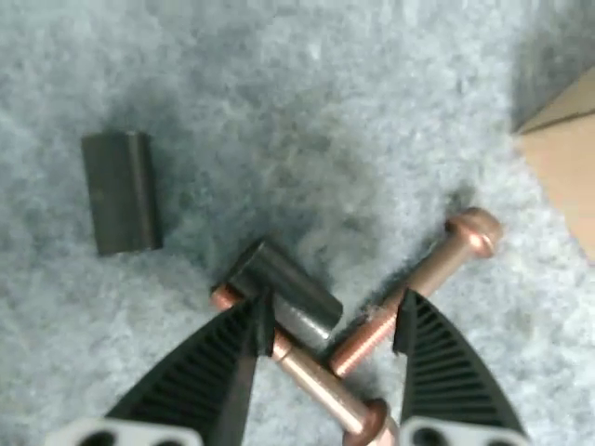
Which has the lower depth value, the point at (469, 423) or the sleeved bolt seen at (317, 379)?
The point at (469, 423), by the look of it.
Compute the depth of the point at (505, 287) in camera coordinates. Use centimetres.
Close to 16.8 centimetres.
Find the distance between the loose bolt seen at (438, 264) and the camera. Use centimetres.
The loose bolt seen at (438, 264) sits about 14.7 centimetres away.
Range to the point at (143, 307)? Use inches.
Depth: 5.2 inches.
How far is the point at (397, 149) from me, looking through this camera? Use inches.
Close to 6.2 inches.
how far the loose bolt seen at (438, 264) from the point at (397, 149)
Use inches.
That's roughly 1.8 inches.
